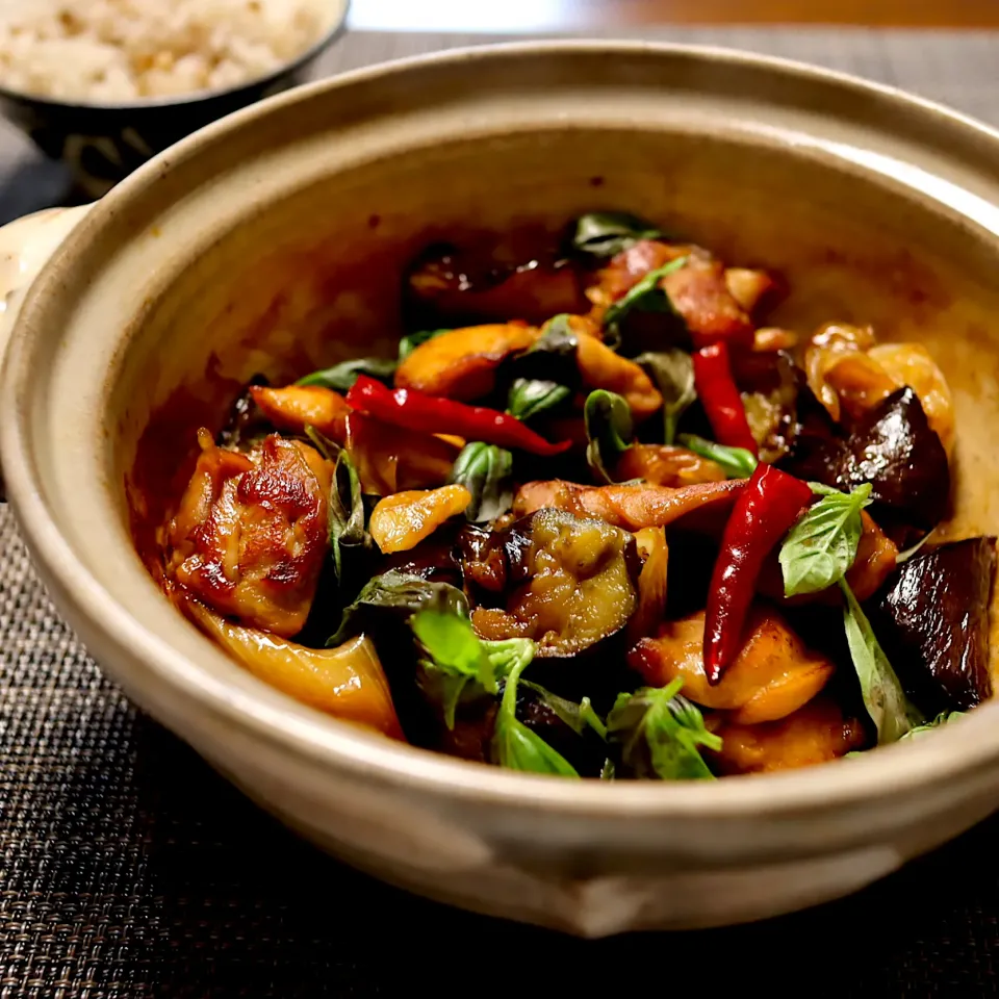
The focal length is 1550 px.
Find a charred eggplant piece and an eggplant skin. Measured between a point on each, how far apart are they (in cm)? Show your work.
Charred eggplant piece: at (563, 598), depth ~ 28.9 cm
Eggplant skin: at (880, 462), depth ~ 32.7 cm
Difference across the image ~ 7.3 cm
Depth difference = 32.7 - 28.9 = 3.8 cm
Distance = sqrt(difference across the image**2 + depth difference**2) = sqrt(7.3**2 + 3.8**2) = 8.2 cm
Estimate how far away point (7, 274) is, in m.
0.299
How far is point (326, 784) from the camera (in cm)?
23.3
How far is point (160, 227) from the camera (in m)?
0.322
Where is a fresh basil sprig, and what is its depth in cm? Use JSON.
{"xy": [877, 676], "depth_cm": 29.3}
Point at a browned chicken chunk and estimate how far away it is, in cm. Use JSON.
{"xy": [254, 532], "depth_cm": 29.8}
